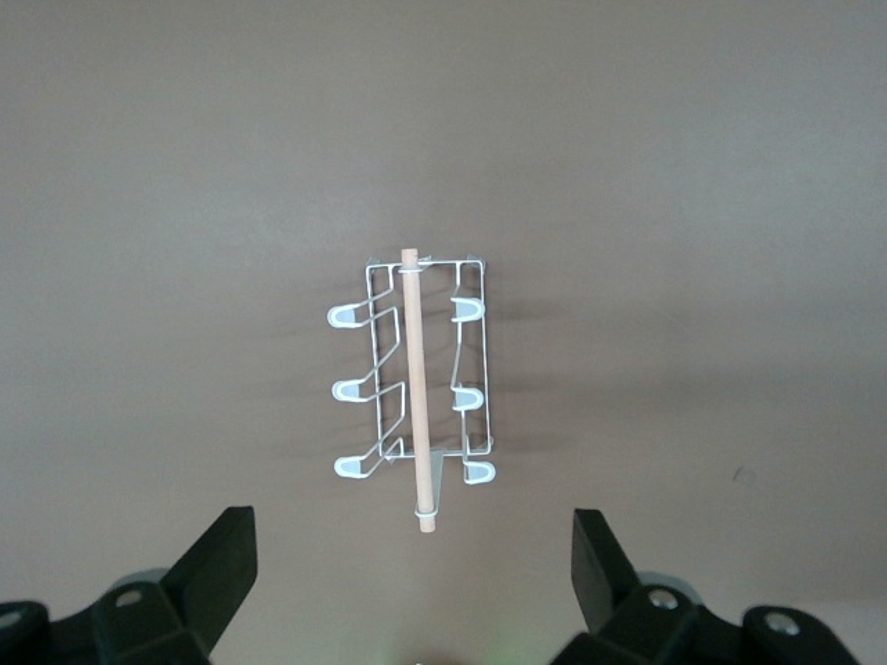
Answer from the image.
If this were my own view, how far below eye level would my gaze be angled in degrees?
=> 82 deg
